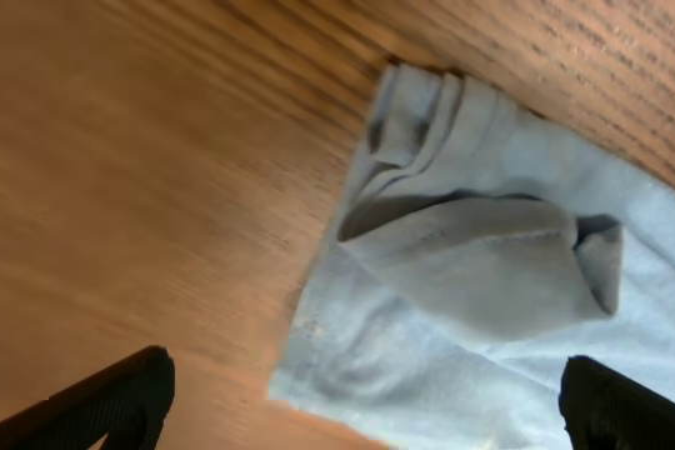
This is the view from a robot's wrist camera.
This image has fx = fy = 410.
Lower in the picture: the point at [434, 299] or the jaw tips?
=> the jaw tips
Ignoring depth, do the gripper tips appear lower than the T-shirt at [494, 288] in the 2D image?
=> yes
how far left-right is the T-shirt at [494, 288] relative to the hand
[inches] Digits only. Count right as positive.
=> +1.7
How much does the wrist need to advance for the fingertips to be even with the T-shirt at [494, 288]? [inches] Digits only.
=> 1.8
